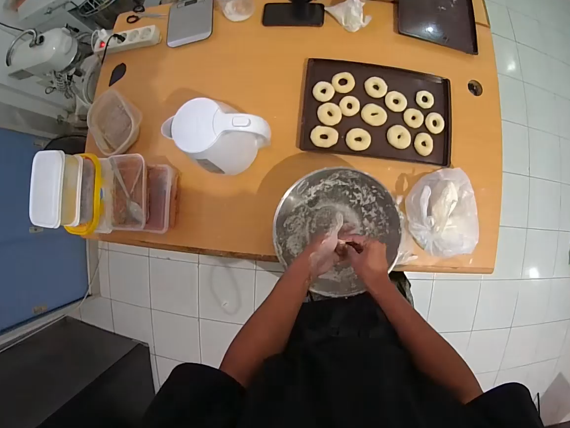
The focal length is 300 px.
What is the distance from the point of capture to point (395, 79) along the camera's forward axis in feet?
2.20

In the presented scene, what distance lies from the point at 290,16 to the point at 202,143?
467mm

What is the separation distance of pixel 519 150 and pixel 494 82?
0.98 m

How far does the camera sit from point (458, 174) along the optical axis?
2.141 feet

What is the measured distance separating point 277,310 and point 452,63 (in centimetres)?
73.9

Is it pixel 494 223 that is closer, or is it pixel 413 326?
pixel 413 326

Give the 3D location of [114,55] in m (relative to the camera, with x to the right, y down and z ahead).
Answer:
(-0.531, -0.483, 0.731)

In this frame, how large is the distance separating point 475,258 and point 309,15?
0.79 meters

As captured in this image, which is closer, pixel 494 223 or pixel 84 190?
pixel 84 190

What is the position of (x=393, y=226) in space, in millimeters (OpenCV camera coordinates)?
(228, 27, 614)

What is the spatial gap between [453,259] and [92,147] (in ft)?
3.36

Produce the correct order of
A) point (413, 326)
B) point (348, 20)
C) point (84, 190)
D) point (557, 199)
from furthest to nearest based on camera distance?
point (557, 199) → point (348, 20) → point (84, 190) → point (413, 326)

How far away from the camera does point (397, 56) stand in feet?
2.18

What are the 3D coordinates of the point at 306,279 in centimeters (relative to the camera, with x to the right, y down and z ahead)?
(3.7, 11.3, 52.3)

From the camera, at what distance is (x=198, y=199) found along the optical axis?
741 mm

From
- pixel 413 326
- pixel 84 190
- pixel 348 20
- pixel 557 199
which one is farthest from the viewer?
pixel 557 199

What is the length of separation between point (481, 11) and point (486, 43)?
0.431ft

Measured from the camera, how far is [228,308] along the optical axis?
4.874ft

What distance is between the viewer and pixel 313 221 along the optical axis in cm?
70.0

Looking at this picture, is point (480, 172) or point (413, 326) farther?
point (480, 172)

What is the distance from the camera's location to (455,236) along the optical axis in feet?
1.98

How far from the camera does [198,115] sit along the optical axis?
50.9 centimetres

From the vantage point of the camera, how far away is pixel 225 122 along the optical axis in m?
0.51
